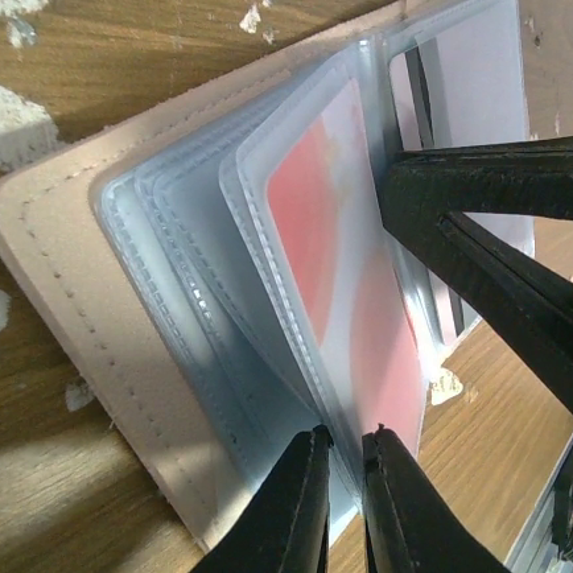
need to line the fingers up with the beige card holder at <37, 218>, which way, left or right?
Pretty sure it's left.
